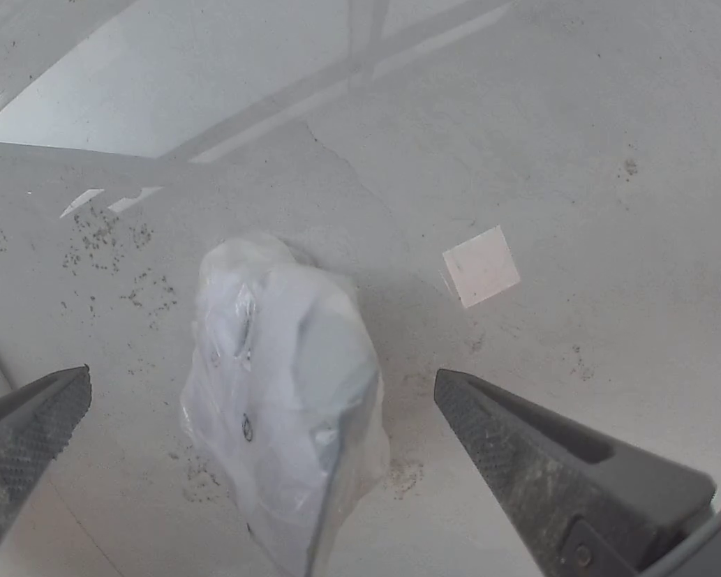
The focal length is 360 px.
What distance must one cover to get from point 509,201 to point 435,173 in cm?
3.3

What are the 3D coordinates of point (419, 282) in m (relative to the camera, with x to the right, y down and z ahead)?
(0.024, -0.002, 0.154)

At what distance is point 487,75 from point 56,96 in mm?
212

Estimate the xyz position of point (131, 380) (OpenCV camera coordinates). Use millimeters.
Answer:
(-114, 53, 166)

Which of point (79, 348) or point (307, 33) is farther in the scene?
point (79, 348)

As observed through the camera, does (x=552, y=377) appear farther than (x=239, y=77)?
Yes

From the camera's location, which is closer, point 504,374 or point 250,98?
point 250,98

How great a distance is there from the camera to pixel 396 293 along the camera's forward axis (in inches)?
6.09

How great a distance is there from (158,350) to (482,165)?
16.9cm

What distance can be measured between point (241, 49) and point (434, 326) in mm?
145

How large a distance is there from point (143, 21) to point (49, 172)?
0.095 metres

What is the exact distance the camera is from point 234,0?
12.1cm

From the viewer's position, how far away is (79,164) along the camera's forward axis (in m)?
0.136

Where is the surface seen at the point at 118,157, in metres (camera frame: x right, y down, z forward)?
(-0.112, -0.058, 0.137)

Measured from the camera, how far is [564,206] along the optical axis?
14.9cm

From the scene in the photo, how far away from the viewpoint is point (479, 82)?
0.135 meters

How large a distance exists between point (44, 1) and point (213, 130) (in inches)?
5.73

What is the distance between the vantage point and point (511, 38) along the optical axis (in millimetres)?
130

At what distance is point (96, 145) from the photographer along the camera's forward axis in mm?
134

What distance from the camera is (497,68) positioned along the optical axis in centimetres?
13.4

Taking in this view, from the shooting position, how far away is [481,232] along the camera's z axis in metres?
0.150
